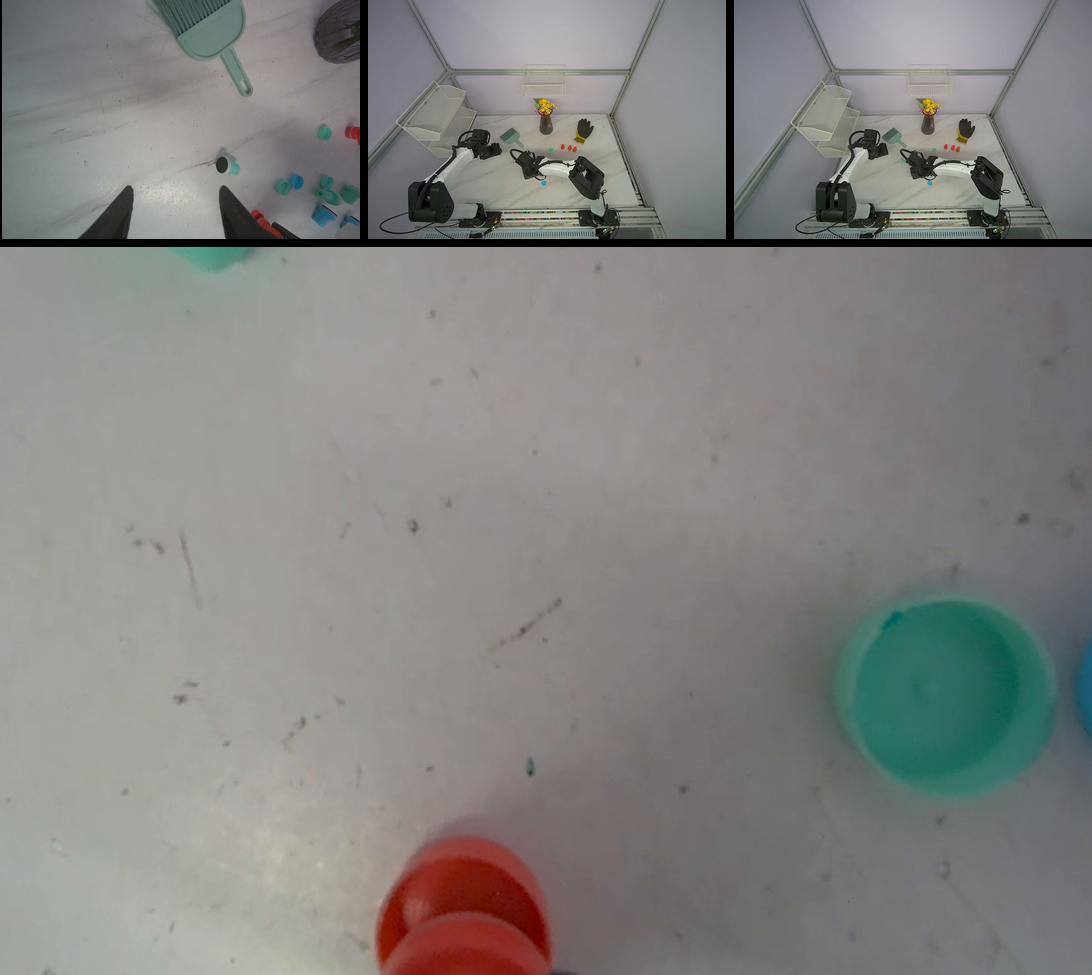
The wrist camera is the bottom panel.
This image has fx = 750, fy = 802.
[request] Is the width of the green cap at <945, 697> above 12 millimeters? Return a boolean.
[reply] true
